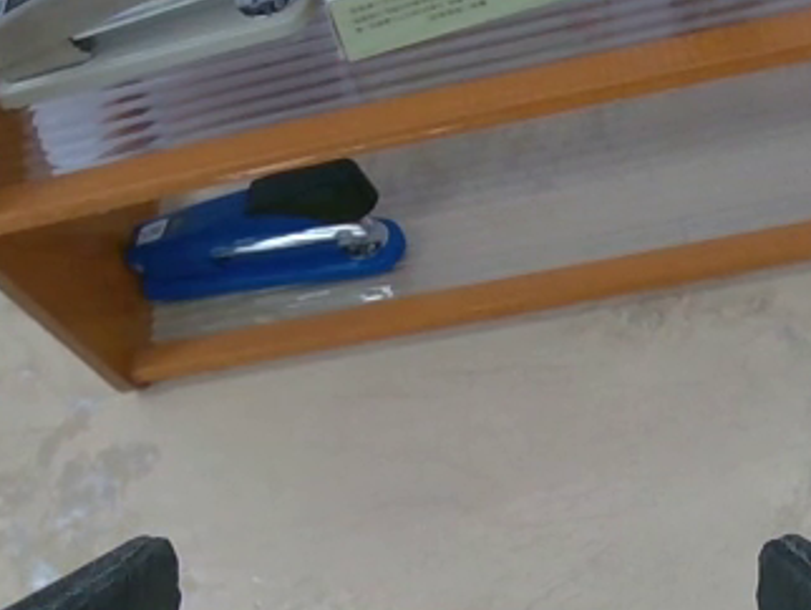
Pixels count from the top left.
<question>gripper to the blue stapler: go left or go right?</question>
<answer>Left</answer>
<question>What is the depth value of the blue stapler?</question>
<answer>518 mm</answer>
